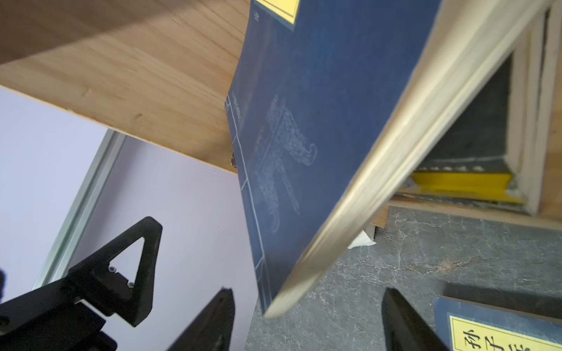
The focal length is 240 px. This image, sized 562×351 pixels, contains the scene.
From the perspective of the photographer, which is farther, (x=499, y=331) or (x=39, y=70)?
(x=499, y=331)

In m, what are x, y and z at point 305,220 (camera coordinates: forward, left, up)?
(0.078, -0.009, -0.014)

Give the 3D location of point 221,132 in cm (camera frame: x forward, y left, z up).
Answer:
(22.6, 5.4, 3.8)

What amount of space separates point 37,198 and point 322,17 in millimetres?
571

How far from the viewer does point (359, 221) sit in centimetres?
6.6

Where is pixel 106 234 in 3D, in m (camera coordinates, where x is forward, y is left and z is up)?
(0.500, 0.330, -0.105)

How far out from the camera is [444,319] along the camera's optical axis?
0.792ft

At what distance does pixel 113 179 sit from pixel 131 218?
80mm

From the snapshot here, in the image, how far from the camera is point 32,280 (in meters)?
0.451

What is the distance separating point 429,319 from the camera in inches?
10.59

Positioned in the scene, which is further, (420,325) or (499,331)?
(499,331)

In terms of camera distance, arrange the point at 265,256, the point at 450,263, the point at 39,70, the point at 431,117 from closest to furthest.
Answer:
1. the point at 431,117
2. the point at 265,256
3. the point at 39,70
4. the point at 450,263

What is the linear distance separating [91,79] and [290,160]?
0.176 m

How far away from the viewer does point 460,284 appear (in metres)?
0.252

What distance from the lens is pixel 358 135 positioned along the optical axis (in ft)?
0.199

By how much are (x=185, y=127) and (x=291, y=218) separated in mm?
161

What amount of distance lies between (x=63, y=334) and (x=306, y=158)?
0.699ft

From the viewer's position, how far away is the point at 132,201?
0.519 m

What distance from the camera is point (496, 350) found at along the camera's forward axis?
0.663ft

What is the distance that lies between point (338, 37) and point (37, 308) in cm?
24.4

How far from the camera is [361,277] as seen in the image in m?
0.364

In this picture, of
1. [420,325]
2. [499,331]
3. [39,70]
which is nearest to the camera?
[420,325]
